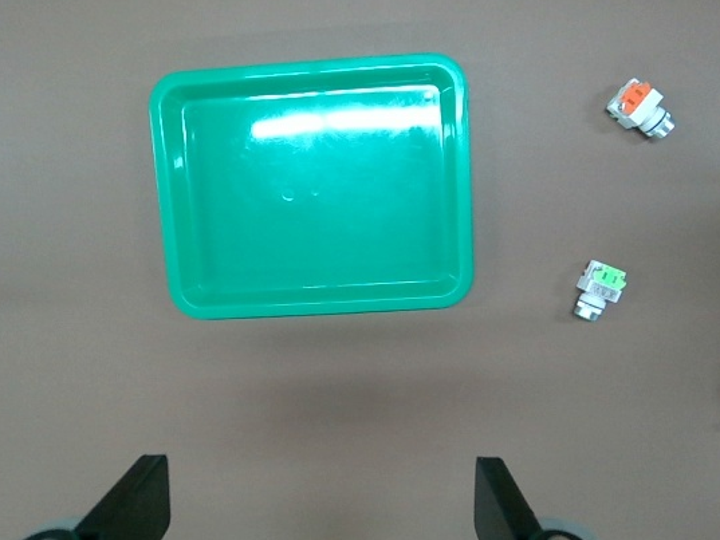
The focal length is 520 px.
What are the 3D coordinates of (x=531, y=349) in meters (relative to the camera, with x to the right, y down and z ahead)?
(0.194, 0.090, 0.589)

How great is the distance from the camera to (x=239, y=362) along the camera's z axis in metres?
0.60

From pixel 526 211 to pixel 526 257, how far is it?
0.05 meters

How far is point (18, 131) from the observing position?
0.58 meters

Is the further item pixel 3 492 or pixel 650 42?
pixel 3 492

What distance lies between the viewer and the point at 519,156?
56.2 centimetres

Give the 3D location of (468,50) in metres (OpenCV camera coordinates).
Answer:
(0.115, -0.233, 0.549)

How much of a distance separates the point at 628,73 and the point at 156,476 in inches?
23.29

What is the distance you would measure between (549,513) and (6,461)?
0.66 meters

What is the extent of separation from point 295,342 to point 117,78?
35.2 cm

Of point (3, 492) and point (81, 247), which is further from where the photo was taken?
point (3, 492)

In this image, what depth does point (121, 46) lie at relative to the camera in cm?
56.0

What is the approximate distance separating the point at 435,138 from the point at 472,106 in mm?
52

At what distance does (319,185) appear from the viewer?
57.2cm

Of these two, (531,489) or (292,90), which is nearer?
(292,90)

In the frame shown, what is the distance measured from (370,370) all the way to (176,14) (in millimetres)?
446

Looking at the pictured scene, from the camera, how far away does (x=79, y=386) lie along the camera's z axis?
61.3 centimetres

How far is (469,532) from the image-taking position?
62.1cm

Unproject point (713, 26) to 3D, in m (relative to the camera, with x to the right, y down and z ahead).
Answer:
(0.367, -0.253, 0.537)

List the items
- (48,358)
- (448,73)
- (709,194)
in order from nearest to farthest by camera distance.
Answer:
1. (448,73)
2. (709,194)
3. (48,358)

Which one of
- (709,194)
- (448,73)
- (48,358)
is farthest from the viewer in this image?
(48,358)

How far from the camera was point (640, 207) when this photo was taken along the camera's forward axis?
56.4cm

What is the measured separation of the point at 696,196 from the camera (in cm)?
56.1
